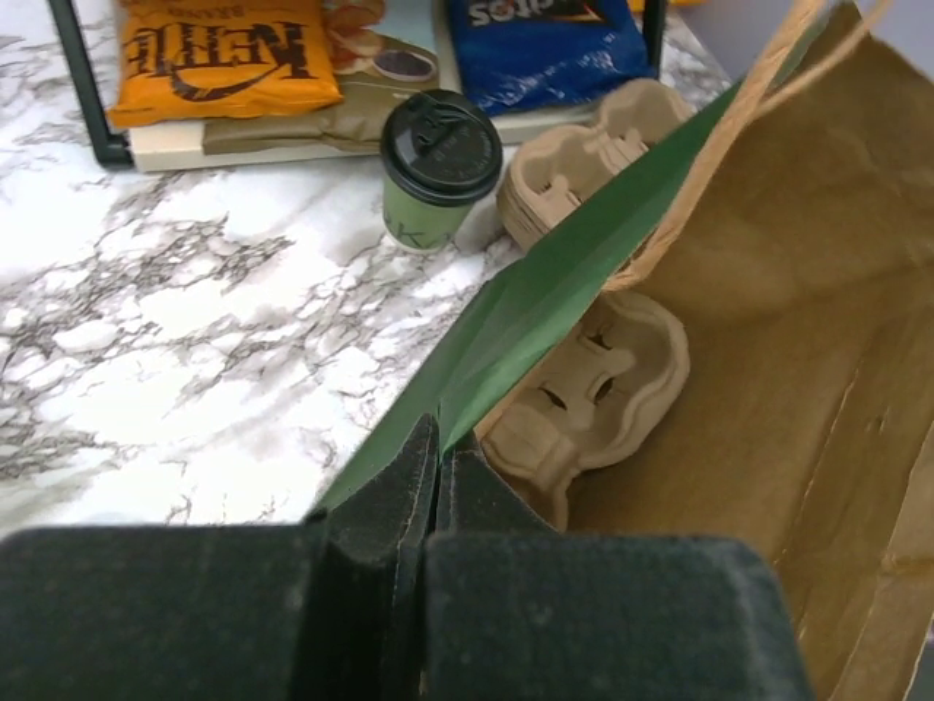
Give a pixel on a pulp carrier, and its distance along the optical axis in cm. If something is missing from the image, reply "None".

[577, 161], 49.6 centimeters

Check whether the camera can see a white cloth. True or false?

false

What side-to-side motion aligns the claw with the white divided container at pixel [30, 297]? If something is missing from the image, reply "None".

None

